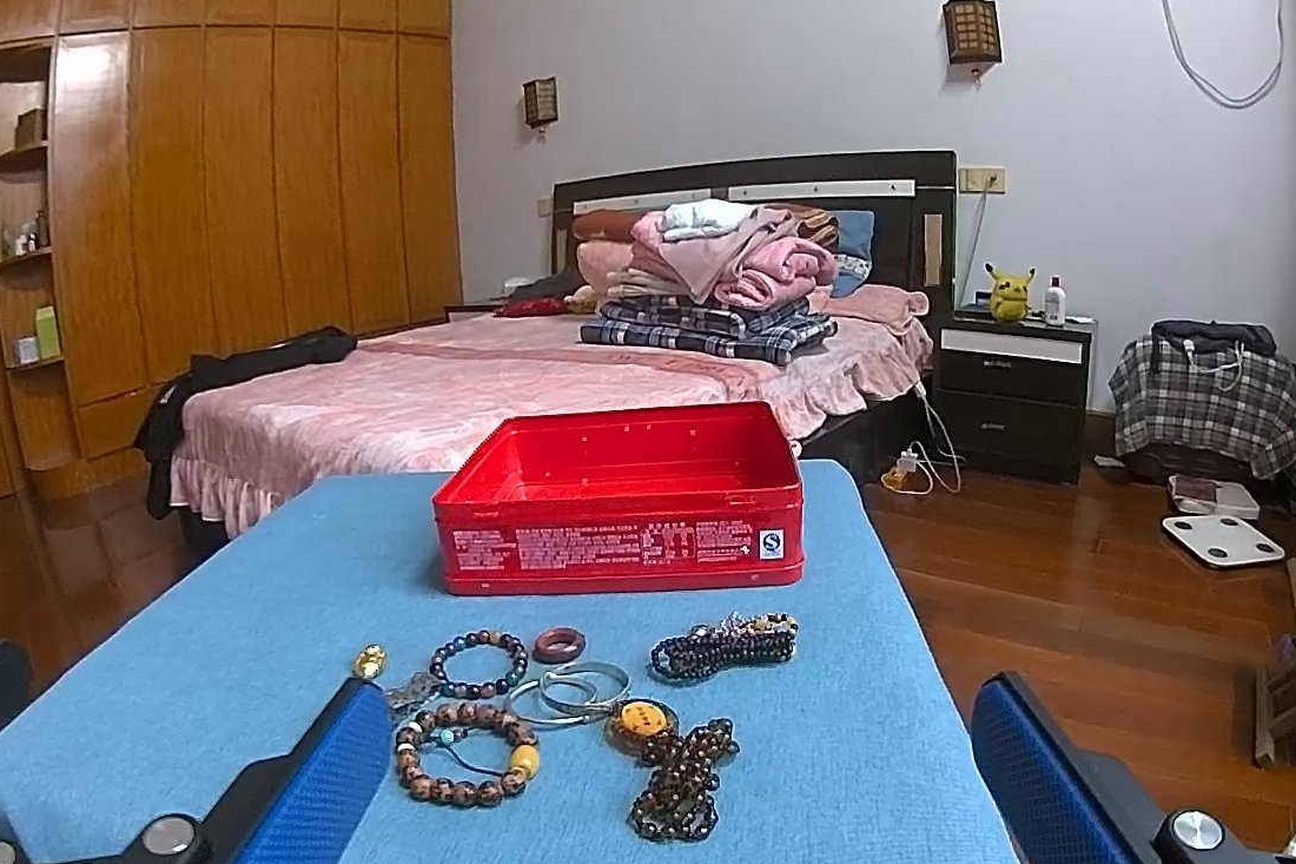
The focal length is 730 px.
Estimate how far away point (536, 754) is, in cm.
30.2
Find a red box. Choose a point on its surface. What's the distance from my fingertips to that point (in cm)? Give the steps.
Where the fingertips would meet: at (687, 674), depth: about 12.9 cm
Red box: at (691, 496), depth: about 44.4 cm
Ahead = object depth - fingertip depth = 44.4 - 12.9 = 31.5 cm
Right of the fingertips: about 0.5 cm
Down from the fingertips: about -2.3 cm
Total distance = sqrt(ahead^2 + right^2 + down^2) = sqrt(31.5^2 + 0.5^2 + (-2.3)^2) = 31.6 cm
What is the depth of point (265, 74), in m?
2.662
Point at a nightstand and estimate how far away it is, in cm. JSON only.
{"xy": [1011, 386], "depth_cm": 197.8}
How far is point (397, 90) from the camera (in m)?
3.295
